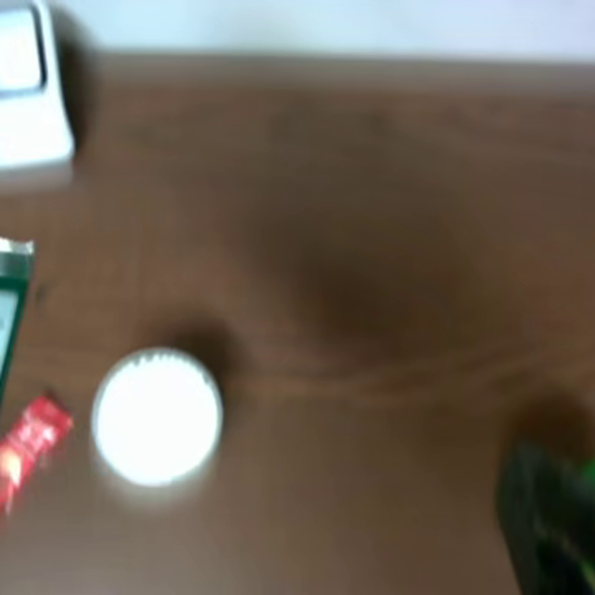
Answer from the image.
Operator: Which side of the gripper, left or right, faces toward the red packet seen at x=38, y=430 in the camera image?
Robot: left
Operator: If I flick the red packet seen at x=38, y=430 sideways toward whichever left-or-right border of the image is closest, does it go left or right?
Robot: left
